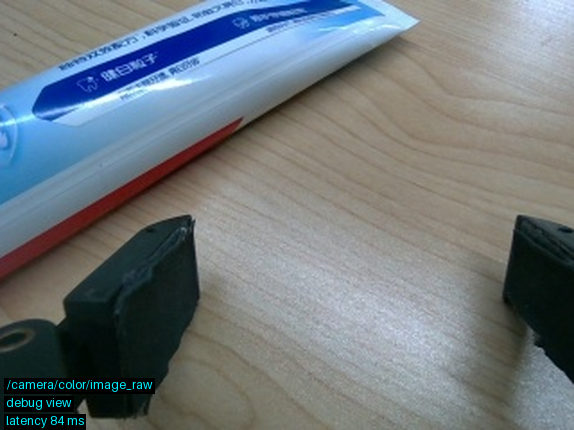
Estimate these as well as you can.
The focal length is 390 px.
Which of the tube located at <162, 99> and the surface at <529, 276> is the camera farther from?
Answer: the tube located at <162, 99>
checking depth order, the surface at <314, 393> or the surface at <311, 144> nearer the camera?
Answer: the surface at <314, 393>
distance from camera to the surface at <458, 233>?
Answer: 109mm
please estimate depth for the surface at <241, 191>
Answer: 121mm
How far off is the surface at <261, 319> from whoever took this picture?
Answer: 102mm
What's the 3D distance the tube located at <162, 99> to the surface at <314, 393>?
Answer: 84mm
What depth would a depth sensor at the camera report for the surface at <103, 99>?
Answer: 101mm
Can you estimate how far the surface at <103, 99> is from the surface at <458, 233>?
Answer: 102mm
